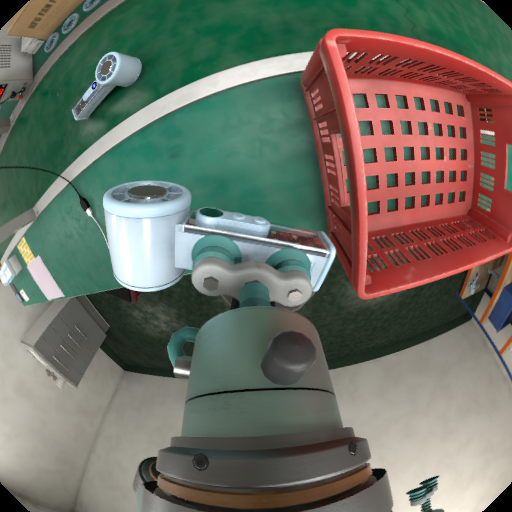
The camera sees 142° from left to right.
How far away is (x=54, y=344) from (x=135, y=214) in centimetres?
219.8

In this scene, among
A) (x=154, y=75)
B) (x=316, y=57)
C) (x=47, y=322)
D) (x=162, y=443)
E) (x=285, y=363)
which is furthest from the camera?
(x=162, y=443)

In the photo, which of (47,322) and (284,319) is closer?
(284,319)

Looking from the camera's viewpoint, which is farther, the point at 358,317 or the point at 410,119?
the point at 358,317

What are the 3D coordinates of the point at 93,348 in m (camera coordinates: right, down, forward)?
(-1.712, 0.975, 1.537)

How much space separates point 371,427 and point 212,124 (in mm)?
2163

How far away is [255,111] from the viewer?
271 millimetres

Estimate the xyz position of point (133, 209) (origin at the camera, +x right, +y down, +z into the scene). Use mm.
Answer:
(-66, -25, 95)

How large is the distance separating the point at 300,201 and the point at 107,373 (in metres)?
3.253

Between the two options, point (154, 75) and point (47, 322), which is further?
point (47, 322)

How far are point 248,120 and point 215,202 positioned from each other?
15.5 centimetres

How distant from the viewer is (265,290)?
10.7 centimetres

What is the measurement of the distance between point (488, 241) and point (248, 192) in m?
0.479

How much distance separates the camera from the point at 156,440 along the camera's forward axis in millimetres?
1398

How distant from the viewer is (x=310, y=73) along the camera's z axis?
0.173 meters

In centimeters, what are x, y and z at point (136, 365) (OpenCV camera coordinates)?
(-177.2, 162.4, 239.5)

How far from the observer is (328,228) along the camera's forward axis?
0.349 meters

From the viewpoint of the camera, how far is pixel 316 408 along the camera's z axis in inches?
1.58

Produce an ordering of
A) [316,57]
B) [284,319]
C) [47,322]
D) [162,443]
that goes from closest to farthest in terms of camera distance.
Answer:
[284,319] → [316,57] → [47,322] → [162,443]

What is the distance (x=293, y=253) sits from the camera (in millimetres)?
129

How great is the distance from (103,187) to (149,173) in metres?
0.131

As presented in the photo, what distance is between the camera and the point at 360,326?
159.2 centimetres

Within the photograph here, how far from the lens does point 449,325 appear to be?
1538 mm
